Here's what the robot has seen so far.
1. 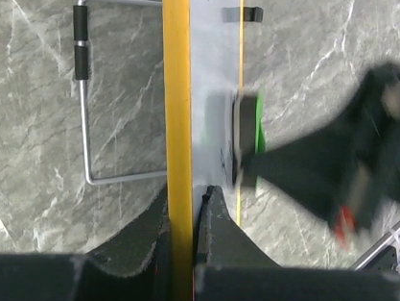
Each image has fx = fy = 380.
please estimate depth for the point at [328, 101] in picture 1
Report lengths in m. approx. 0.463 m
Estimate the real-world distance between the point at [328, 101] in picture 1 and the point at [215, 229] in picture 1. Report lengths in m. approx. 0.408 m
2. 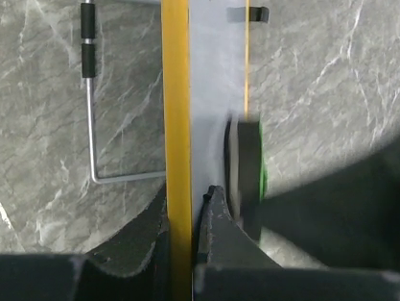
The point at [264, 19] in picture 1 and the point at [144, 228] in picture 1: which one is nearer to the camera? the point at [144, 228] in picture 1
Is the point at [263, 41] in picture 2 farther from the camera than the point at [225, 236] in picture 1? yes
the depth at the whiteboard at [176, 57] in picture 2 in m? approx. 0.090 m
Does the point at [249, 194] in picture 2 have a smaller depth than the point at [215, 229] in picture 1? no
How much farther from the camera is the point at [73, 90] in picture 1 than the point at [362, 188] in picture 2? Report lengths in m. 0.127 m
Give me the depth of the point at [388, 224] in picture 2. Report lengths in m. approx. 0.166 m
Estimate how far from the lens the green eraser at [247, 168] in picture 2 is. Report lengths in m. approx. 0.198 m
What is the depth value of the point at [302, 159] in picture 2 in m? approx. 0.452 m
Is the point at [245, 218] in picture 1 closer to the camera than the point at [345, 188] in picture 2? no
